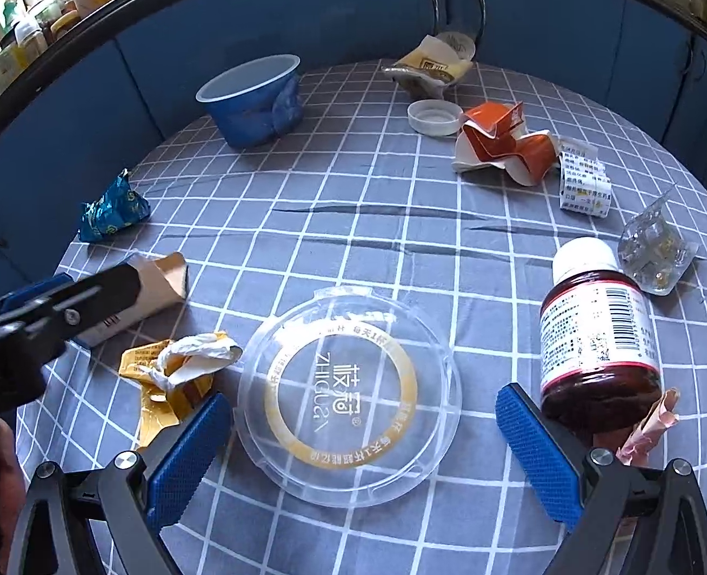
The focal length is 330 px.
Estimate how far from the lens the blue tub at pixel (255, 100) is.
20.1 centimetres
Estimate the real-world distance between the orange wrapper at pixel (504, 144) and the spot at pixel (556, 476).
17.0 centimetres
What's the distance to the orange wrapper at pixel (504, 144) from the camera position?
16.5 centimetres
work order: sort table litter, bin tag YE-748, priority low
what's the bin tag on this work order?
the bin tag is YE-748.
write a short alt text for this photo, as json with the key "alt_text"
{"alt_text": "a gripper over a grey checked tablecloth scattered with wrappers, a clear round lid, a brown bottle and a blue tub"}
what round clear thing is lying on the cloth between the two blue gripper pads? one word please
lid
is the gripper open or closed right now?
the gripper is open.
